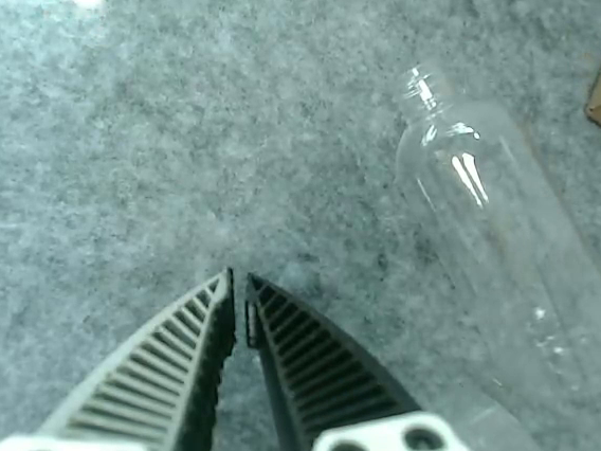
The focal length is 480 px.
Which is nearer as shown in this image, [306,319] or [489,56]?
[306,319]

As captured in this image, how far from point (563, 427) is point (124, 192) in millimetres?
159

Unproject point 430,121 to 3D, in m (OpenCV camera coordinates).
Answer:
(0.044, -0.035, 0.166)

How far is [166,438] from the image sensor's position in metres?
0.08

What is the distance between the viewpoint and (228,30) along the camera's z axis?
0.15m

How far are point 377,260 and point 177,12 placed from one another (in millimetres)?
100

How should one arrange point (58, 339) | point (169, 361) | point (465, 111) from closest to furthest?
point (169, 361) < point (58, 339) < point (465, 111)

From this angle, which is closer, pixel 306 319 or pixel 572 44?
pixel 306 319

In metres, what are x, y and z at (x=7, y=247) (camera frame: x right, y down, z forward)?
(-0.079, 0.006, 0.127)

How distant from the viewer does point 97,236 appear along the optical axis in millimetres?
133

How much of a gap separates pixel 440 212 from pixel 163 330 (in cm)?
10.0

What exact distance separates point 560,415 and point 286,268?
0.10 m

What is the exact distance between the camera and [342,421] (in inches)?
3.17

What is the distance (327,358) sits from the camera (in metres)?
0.10

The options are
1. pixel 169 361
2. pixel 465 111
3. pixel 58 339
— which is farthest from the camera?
pixel 465 111

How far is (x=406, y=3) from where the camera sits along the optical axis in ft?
0.57

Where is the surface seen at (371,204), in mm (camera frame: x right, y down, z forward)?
(23, -7, 157)

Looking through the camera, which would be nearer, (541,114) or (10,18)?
(10,18)

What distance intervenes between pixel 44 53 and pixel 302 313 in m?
0.11

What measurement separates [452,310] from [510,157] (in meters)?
0.06

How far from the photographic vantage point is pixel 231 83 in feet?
0.50

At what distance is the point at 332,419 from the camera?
0.08m

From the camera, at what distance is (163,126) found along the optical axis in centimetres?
14.3
